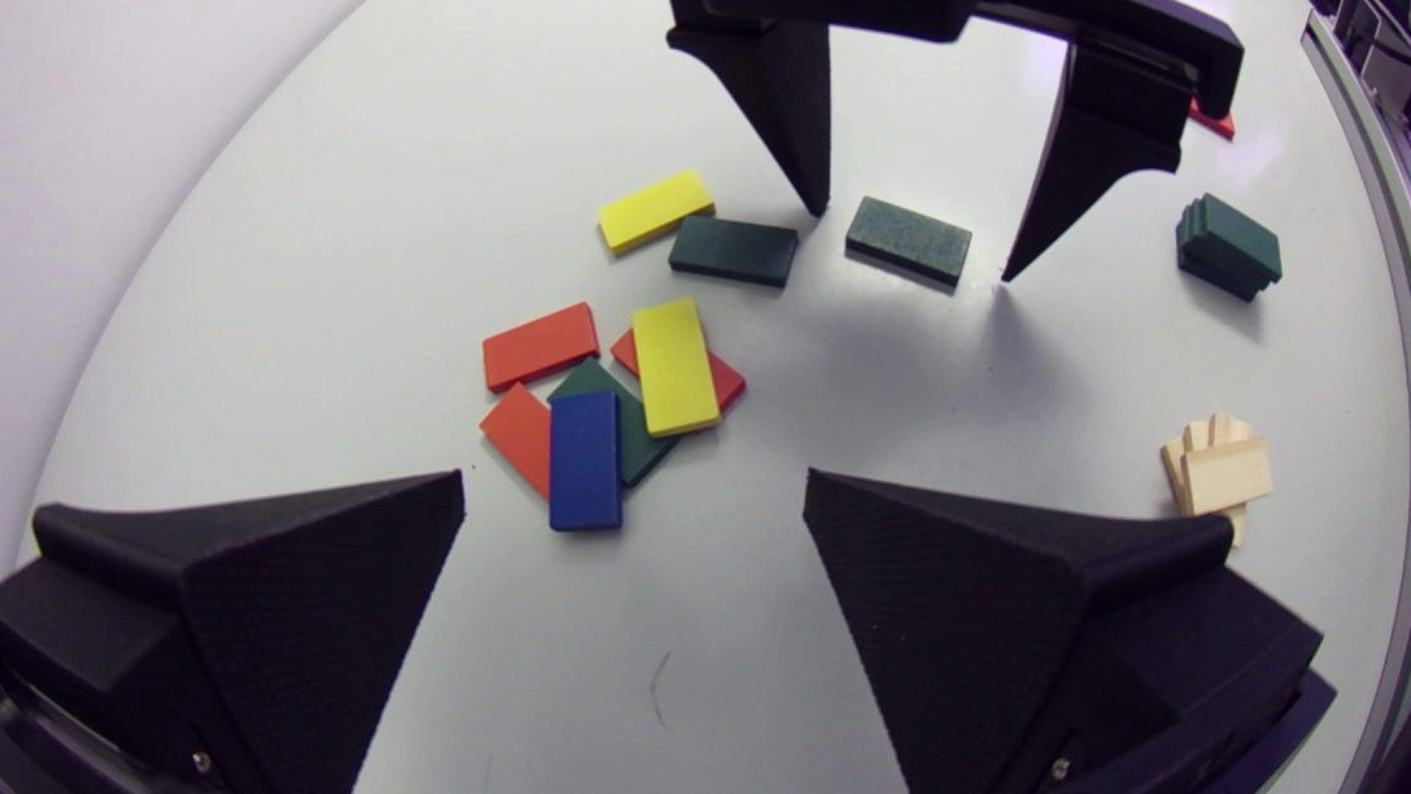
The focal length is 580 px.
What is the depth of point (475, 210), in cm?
25.2
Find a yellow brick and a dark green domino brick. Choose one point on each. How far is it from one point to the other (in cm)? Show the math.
Yellow brick: pixel (640, 216), depth ~ 21.2 cm
Dark green domino brick: pixel (736, 250), depth ~ 19.2 cm
Gap across the image ~ 3.6 cm
Depth gap = 21.2 - 19.2 = 2.0 cm
Straight-line distance = sqrt(gap across the image**2 + depth gap**2) = sqrt(3.6**2 + 2.0**2) = 4.1 cm
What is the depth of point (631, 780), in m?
0.126
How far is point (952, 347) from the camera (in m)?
0.159
